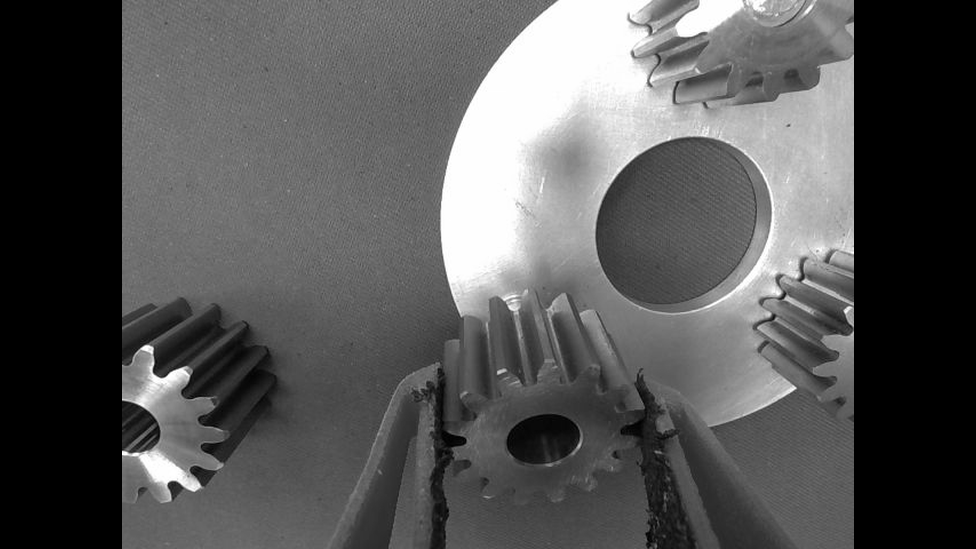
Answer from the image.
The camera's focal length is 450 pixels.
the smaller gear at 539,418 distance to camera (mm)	94
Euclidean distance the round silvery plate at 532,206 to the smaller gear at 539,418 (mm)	59
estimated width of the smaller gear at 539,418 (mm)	38
